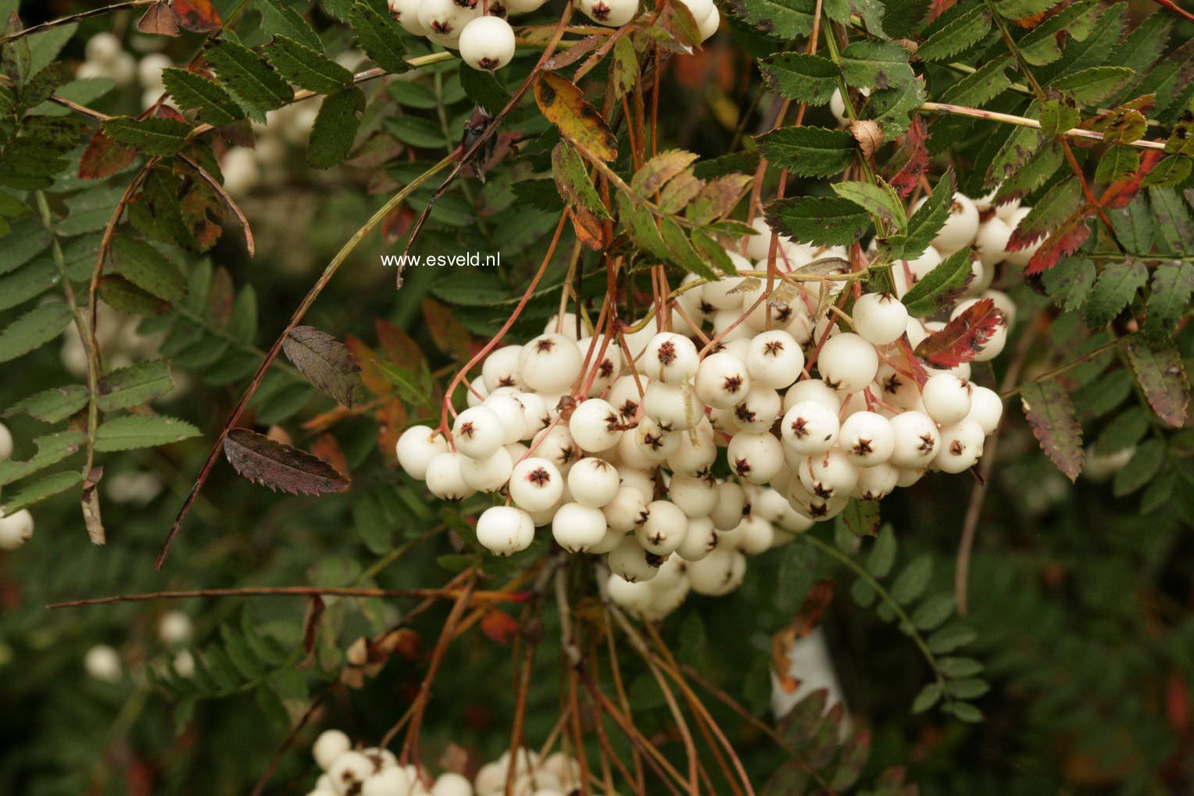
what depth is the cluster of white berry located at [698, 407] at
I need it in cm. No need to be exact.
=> about 22 cm
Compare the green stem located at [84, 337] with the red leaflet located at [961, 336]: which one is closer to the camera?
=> the red leaflet
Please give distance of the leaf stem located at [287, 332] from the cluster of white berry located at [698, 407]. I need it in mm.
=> about 69 mm
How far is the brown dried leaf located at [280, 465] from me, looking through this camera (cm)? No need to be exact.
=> about 23 cm
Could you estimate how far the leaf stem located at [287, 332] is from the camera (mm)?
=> about 235 mm
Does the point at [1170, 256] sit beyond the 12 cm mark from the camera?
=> yes
